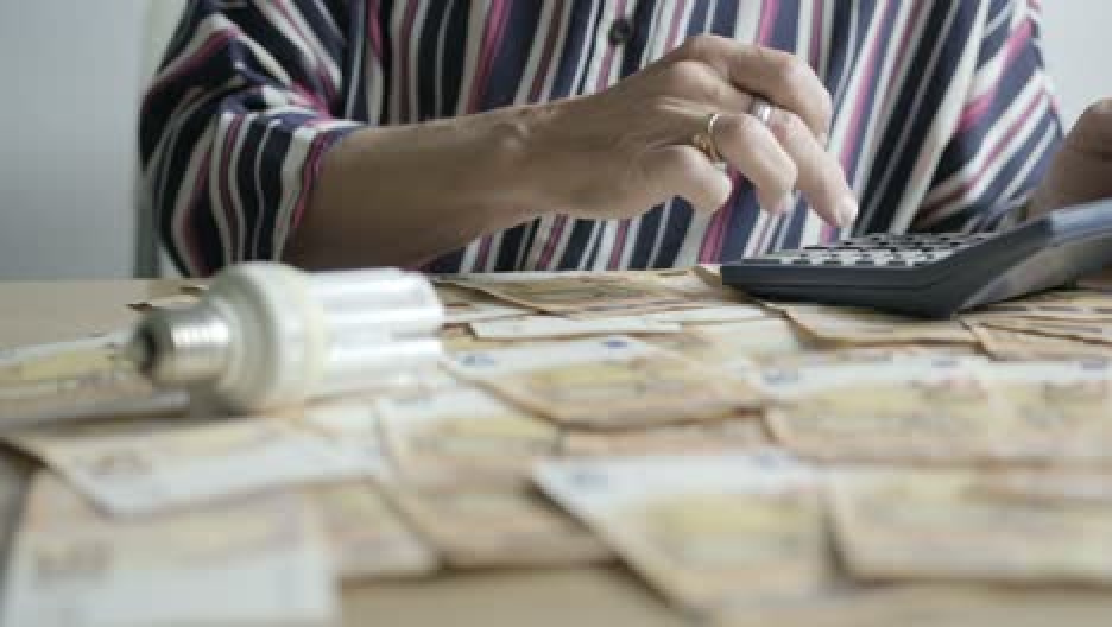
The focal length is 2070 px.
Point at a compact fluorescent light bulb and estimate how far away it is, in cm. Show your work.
Location: (293, 336)
Edge pixels: (129, 352), (443, 319)
Size in the image = sqrt((443 - 129)^2 + (352 - 319)^2) = 316 px
Physical size: about 11.3 cm
Depth = focal length * physical size / size in the image = 2070 * 11.3 / 316 = 74.0 cm
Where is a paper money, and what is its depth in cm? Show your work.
Location: (191, 461)
Edge pixels: (20, 447), (371, 466)
Size in the image = sqrt((371 - 20)^2 + (466 - 447)^2) = 352 px
Physical size: about 11.8 cm
Depth = focal length * physical size / size in the image = 2070 * 11.8 / 352 = 69.4 cm
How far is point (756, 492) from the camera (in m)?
0.684
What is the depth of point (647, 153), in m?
1.063
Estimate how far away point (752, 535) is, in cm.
65.2
